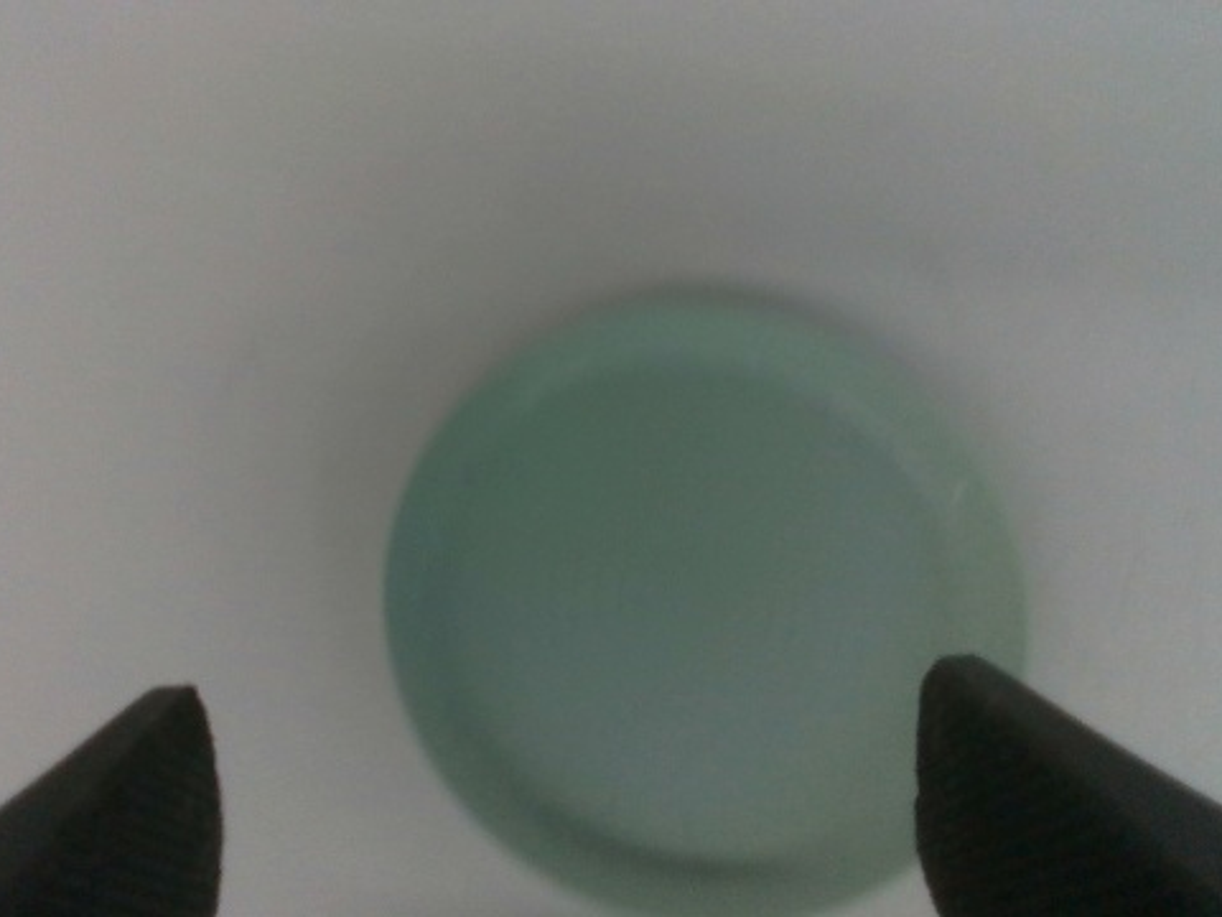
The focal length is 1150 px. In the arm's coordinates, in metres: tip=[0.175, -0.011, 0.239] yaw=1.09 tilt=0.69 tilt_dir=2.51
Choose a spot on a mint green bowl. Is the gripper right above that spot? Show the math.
Mint green bowl: at (706, 599)
Spot straight below the gripper: (472, 809)
Error right in the picture: about 0.071 m
Error up in the picture: about 0.060 m
Picture right, in the arm's axes = (cos(yaw), sin(yaw)) = (cos(1.09), sin(1.09)) = (0.462, 0.887)
Picture up, in the arm's axes = (-sin(yaw), cos(yaw)) = (-0.887, 0.462)
Move = error right * picture right + error up * picture up = 0.071 * (0.462, 0.887) + 0.060 * (-0.887, 0.462) = (-0.020, 0.091) m
Goal = tip + move = (0.175, -0.011) + (-0.020, 0.091) = (0.155, 0.080) m
Distance to move = sqrt((-0.020)^2 + 0.091^2) = 0.093 m
Lined up (within 0.02 m)? 0.093 >= 0.02, so no
